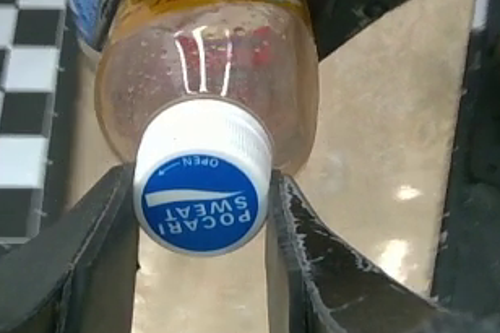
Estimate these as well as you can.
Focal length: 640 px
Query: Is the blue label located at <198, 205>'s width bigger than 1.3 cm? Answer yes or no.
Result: yes
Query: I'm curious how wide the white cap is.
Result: 2.8 cm
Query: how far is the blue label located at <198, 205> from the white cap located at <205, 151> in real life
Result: 1.2 cm
